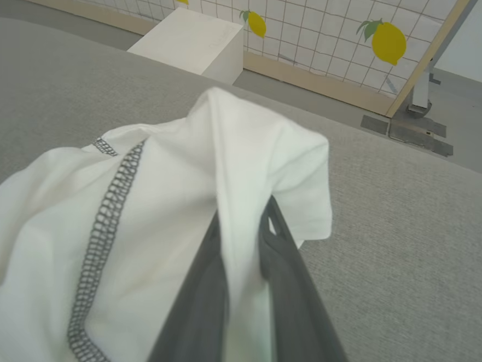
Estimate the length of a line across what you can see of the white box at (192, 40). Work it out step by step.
Real size ≈ 24.6 cm
Endpoints: (153, 28), (242, 57)
Size in pixels = √((242 - 153)² + (57 - 28)²) = 94 px
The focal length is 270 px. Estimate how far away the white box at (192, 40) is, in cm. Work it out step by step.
Distance = focal length · real size / size in pixels = 270 · 24.6 / 94 = 70.7 cm
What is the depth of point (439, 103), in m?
0.745
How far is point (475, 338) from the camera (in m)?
0.173
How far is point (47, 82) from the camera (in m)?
0.289
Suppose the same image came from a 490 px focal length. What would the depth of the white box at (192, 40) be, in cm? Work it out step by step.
Distance = focal length · real size / size in pixels = 490 · 24.6 / 94 = 128.2 cm
